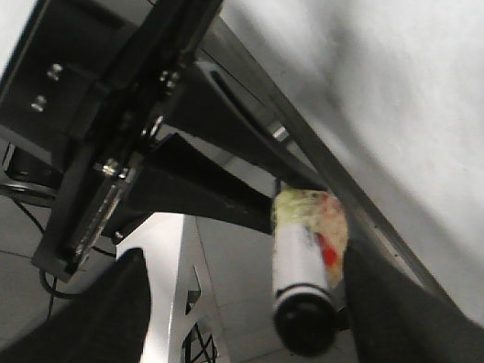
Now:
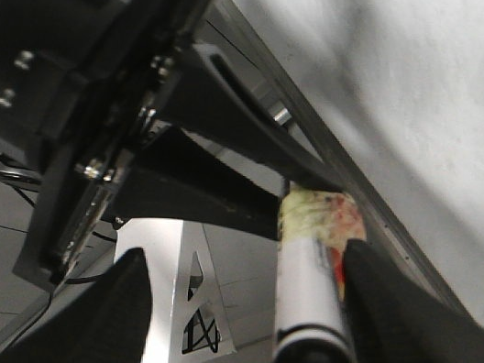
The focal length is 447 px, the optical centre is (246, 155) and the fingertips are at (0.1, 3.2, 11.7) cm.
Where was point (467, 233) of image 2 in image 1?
[449, 226]
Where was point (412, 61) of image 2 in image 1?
[391, 72]
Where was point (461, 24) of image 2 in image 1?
[431, 37]
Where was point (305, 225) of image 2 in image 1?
[295, 215]
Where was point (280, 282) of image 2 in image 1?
[276, 258]
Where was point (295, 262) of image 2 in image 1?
[288, 242]
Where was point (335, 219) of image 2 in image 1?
[321, 211]
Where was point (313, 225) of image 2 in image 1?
[301, 216]
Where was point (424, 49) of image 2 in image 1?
[401, 60]
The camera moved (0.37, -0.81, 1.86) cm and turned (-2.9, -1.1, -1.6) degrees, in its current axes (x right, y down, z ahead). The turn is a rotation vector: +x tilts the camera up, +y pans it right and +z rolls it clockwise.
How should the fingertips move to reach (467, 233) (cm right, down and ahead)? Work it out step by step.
Match in image 1: (449, 226)
Lens distortion: small
Without the rotation = (449, 226) rotated by (2.9, 1.1, 1.6) degrees = (456, 209)
Parallax in y = 209 - 233 = -24 px
Pixels from centre = 209 - 155 = 54 px
Depth = (focal length · move down - pixels from centre · move ahead) / parallax = (447 · (-0.81) - 54 · 1.86) / (-24) = (-362.07 - 100.44) / (-24) = -462.51 / (-24) = 19.3 cm
Right of the camera = (x - centre x) · depth / focal length = (467 - 246) · 19.3 / 447 = 9.5 cm
Down from the camera = (y - centre y) · depth / focal length = (233 - 155) · 19.3 / 447 = 3.4 cm
Offset = (right, down, depth) - fingertips = (9.5, 3.4, 19.3) - (0.1, 3.2, 11.7) = (9.4, 0.2, 7.6) cm
Between the fingers? no
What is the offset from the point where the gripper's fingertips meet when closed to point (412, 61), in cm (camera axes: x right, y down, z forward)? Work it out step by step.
Match in image 1: (391, 72)
Lens distortion: small
Without the rotation = (391, 72) rotated by (2.9, 1.1, 1.6) degrees = (405, 52)
Parallax in y = 52 - 61 = -9 px, too small to triangulate
Depth ≈ 19.6 cm
Right of the camera = (x - centre x) · depth / focal length = (412 - 246) · 19.6 / 447 = 7.3 cm
Down from the camera = (y - centre y) · depth / focal length = (61 - 155) · 19.6 / 447 = -4.1 cm
Offset = (right, down, depth) - fingertips = (7.3, -4.1, 19.6) - (0.1, 3.2, 11.7) = (7.2, -7.3, 7.9) cm
Between the fingers? no
